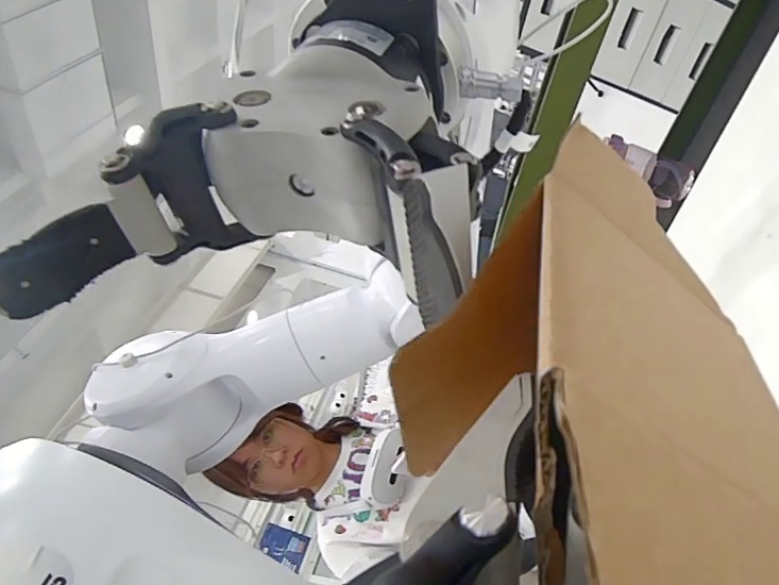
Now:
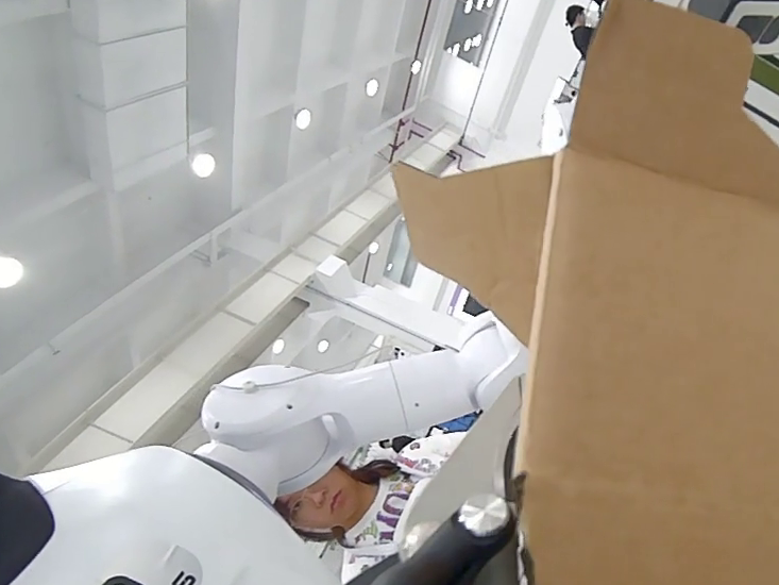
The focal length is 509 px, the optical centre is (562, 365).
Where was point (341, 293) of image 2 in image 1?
[306, 253]
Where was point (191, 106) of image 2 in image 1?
[111, 75]
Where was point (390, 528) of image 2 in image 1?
[356, 485]
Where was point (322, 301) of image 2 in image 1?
[288, 264]
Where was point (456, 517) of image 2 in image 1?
on the gripper
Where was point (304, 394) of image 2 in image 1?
[186, 359]
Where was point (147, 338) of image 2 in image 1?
[115, 328]
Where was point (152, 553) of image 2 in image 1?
[16, 558]
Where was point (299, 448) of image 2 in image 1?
[199, 418]
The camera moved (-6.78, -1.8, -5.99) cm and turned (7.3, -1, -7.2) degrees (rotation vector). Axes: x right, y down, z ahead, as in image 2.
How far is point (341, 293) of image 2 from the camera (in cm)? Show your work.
In image 1: (306, 253)
Lens distortion: small
Without the rotation = (306, 253) rotated by (-7.3, 1, 7.2) degrees = (334, 291)
Shift in x = 334 - 341 = -7 px, too small to triangulate
Depth: about 568.3 cm
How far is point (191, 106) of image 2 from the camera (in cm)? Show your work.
In image 1: (111, 75)
Lens distortion: too large to triangulate
Depth: about 459.4 cm
